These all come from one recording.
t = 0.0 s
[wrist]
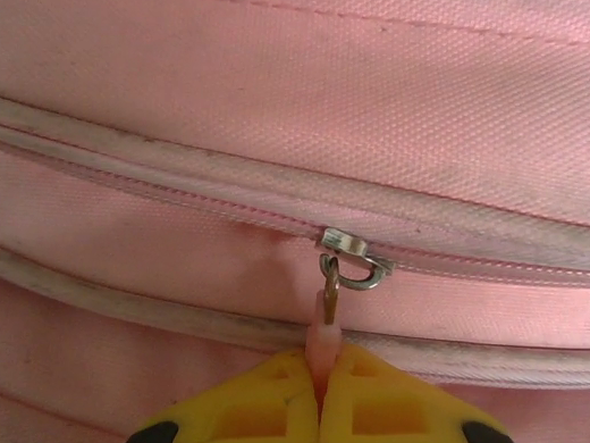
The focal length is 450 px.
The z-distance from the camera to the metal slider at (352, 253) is 91 mm.
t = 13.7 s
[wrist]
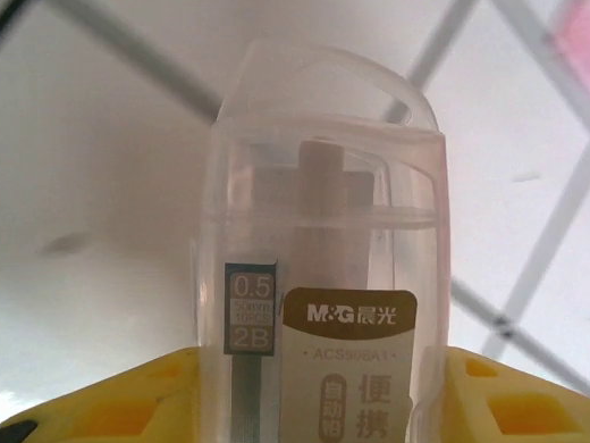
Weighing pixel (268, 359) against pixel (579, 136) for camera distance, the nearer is pixel (268, 359).
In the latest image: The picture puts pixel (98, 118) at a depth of 112 mm.
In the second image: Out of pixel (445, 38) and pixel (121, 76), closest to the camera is pixel (121, 76).
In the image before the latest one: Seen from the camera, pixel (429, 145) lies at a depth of 83 mm.
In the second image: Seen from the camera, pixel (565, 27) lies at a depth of 175 mm.
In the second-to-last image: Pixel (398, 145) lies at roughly 84 mm from the camera.
